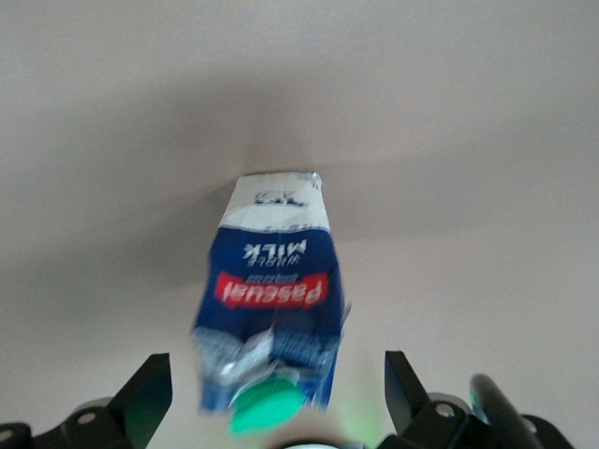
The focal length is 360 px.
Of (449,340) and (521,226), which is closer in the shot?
(521,226)

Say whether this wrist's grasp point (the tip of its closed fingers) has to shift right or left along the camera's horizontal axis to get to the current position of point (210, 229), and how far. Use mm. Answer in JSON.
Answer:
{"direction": "left", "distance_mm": 75}

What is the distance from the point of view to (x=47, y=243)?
33.6 centimetres

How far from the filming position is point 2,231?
0.328m

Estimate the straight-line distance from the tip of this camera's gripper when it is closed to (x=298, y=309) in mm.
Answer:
26

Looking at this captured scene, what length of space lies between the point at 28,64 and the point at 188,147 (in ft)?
0.411

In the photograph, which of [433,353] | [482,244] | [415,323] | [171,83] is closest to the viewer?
[171,83]

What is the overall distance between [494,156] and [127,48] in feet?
1.030

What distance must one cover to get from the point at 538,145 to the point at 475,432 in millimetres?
303

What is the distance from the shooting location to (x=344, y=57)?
0.276 meters

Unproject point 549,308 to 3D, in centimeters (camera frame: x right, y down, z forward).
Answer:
(28.9, 9.6, 41.8)

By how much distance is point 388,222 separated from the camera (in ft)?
1.143

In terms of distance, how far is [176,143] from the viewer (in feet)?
0.982

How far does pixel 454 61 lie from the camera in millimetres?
282

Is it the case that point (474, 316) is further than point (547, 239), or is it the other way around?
point (474, 316)

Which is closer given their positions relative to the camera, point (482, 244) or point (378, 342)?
point (482, 244)

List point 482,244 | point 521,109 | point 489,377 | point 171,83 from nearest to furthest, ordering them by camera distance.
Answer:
1. point 171,83
2. point 521,109
3. point 482,244
4. point 489,377

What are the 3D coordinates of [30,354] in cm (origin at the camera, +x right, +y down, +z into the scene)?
(-30.3, 14.4, 40.1)

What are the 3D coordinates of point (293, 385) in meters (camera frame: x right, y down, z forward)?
(-0.004, 0.072, 0.162)

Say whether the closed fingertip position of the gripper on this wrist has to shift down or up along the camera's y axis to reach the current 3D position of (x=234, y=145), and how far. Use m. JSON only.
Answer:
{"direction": "up", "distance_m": 0.127}

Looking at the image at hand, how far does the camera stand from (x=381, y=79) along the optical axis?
0.285 metres

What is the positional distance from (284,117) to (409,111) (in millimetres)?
103

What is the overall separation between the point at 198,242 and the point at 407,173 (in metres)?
0.204

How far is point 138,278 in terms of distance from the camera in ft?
1.185

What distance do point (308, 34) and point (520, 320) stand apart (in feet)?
1.287

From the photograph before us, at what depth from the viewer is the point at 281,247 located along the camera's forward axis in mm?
214

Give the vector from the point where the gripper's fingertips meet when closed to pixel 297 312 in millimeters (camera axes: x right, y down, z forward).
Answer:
(9, -17, 15)
